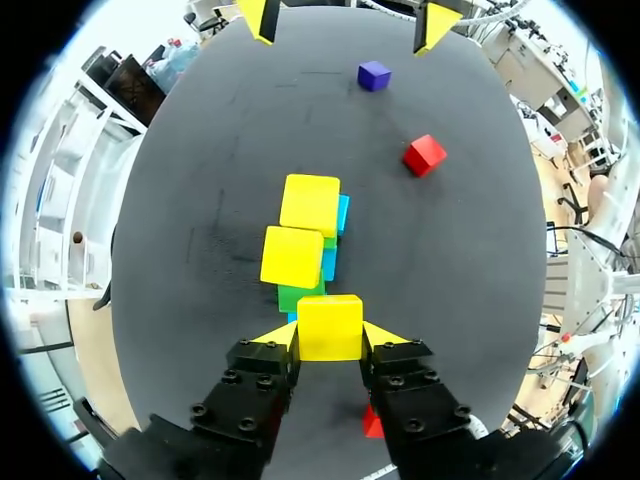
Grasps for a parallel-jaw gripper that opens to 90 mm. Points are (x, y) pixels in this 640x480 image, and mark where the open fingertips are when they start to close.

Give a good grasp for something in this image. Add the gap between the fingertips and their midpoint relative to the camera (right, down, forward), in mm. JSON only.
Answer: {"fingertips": [[416, 133], [424, 192]], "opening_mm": 77, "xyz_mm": [100, -92, 203]}

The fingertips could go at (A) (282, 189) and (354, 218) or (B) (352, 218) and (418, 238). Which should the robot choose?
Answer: A

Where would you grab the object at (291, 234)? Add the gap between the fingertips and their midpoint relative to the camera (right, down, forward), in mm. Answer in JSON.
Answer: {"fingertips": [[265, 232], [349, 247]], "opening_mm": 60, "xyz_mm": [-16, -3, 142]}

